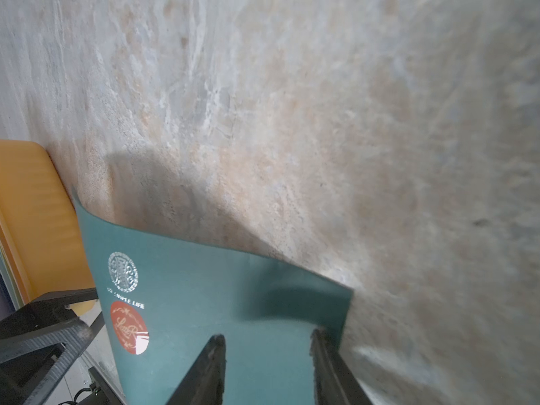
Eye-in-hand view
Is the orange sticker at 129,328 to the gripper's left or to its right? -> left
Is the silver sticker at 122,272 to the gripper's left or to its right? -> left
tcp to the silver sticker at 122,272 along the approach axis, how far -> 52 mm
